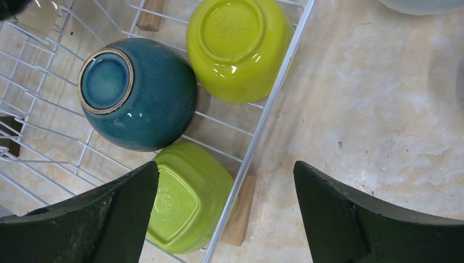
A puck slides from the dish rack at [41, 63] horizontally toward the right border of the image. Will it go over the image's central vertical line? -> yes
Which way must the camera pan, left or right, for the teal bowl at [137, 91] to arrive at the middle of the frame? -> left
To put the dish rack at [41, 63] dead centre, is aiming the camera a bit more to the right the correct fix? -> no
